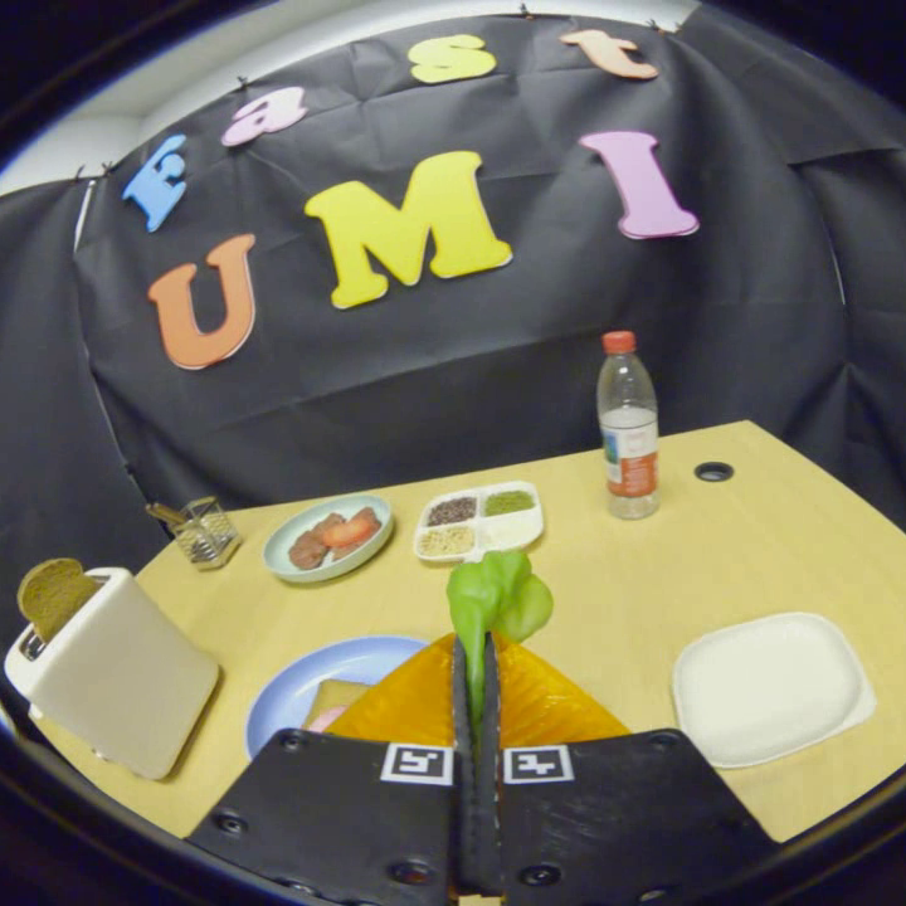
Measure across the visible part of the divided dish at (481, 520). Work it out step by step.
Real size ≈ 16.7 cm
Edge pixels: (414, 535), (543, 511)
Apparent size = √((543 − 414)² + (535 − 511)²) = 131 px
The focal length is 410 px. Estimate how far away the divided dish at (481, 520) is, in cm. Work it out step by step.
Distance from the camera = focal length × real size / apparent size = 410 × 16.7 / 131 = 52.3 cm
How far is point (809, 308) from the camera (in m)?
0.62
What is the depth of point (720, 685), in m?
0.21
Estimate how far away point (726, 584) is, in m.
0.31
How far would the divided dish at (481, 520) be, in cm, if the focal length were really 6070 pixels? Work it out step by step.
Distance from the camera = focal length × real size / apparent size = 6070 × 16.7 / 131 = 773.8 cm
